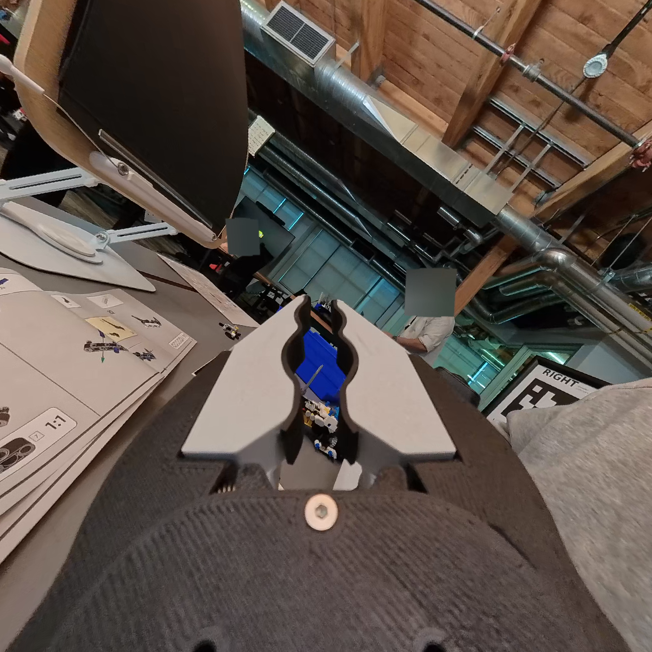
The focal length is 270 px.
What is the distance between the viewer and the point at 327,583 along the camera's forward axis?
0.042 meters

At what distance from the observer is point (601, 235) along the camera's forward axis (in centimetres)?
287.9

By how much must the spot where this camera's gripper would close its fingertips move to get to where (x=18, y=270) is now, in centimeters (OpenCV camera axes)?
(-30.2, -4.0, 11.6)

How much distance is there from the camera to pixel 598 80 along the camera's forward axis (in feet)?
6.504

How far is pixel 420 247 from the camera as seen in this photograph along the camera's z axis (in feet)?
15.495

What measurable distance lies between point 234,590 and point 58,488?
0.529 feet

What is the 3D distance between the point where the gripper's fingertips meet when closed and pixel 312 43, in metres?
3.588

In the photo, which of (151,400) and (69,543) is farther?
(151,400)

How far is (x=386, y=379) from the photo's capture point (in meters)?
0.084

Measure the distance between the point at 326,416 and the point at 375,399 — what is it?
0.356 metres

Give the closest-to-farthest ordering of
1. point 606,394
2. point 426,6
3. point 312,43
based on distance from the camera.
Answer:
1. point 606,394
2. point 426,6
3. point 312,43

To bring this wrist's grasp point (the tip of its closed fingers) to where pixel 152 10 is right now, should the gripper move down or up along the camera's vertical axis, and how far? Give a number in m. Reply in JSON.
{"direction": "up", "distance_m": 0.307}

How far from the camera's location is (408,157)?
8.955ft

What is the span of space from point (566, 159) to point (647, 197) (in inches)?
27.83

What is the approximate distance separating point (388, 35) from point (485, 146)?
151.0cm

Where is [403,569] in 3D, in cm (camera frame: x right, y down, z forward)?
(1.2, 3.9, 4.3)

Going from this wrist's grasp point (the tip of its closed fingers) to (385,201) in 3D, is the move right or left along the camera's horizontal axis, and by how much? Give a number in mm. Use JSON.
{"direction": "right", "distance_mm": 1051}

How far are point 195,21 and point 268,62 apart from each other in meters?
3.706

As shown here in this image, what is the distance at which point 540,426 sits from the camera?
359 millimetres

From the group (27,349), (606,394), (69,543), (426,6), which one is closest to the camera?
(69,543)

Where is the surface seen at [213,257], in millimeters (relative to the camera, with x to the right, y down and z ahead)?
(-1058, -648, 2579)

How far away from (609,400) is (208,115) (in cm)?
63.2

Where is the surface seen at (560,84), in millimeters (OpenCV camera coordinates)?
(1836, -1892, 2145)

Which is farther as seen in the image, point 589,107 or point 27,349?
point 589,107

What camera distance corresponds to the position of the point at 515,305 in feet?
11.878

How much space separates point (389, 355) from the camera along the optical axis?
0.308 ft

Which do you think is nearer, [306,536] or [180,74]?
[306,536]
